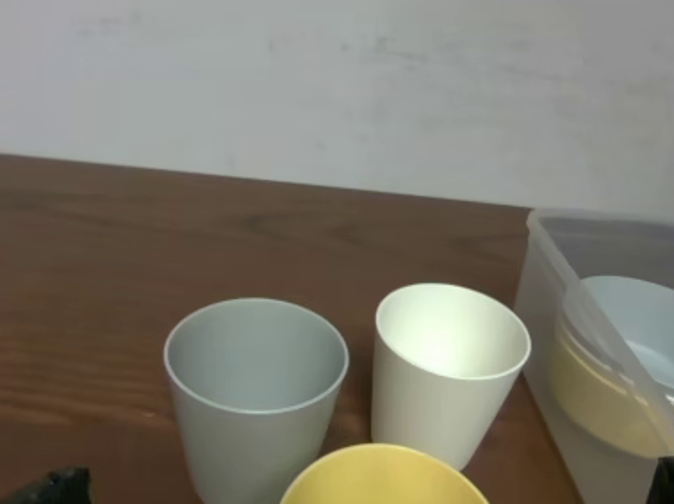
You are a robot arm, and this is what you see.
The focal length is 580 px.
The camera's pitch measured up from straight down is 60 deg.
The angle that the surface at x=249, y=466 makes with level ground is 83 deg.
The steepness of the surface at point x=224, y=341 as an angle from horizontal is 82 deg.
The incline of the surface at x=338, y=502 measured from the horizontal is 80 deg.
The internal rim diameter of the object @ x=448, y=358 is 7.2 cm.
